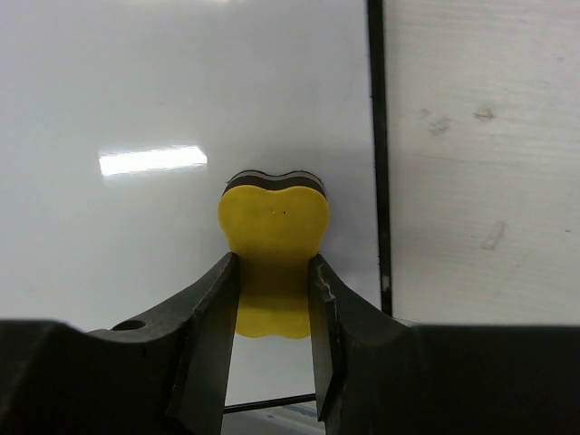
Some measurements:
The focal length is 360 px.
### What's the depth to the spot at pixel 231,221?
12.9 centimeters

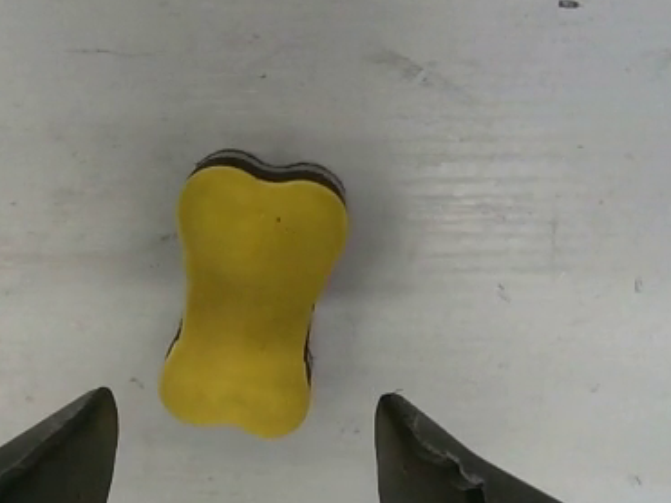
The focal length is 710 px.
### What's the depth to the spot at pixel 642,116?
17.9 centimeters

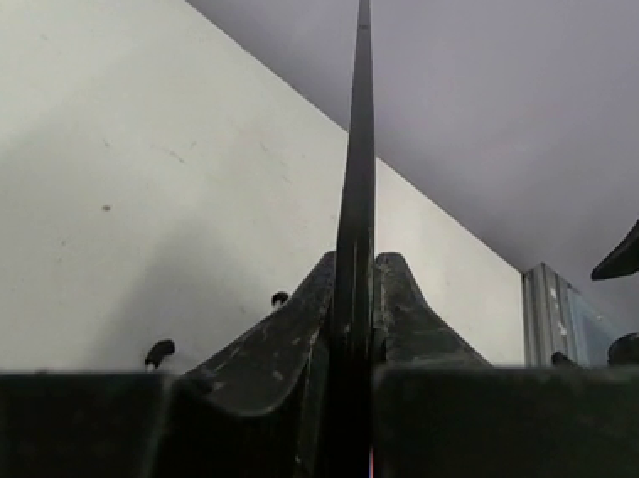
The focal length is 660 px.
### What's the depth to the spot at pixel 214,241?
60.0 centimeters

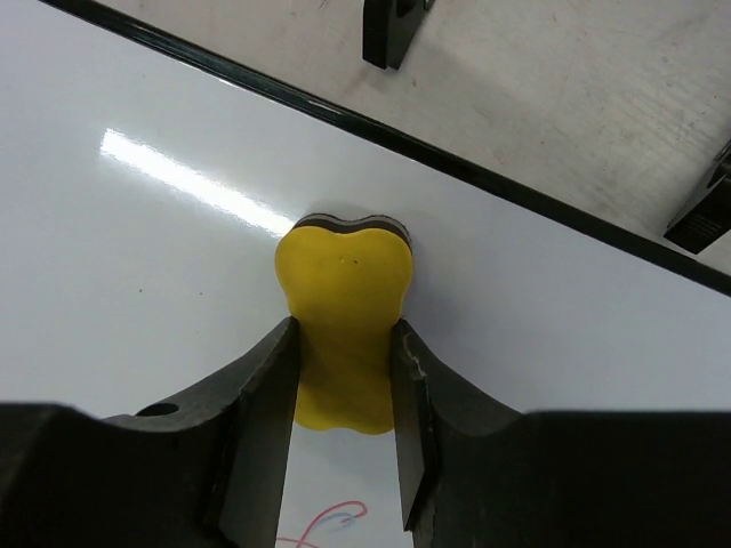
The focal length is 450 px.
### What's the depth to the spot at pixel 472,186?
13.2 centimeters

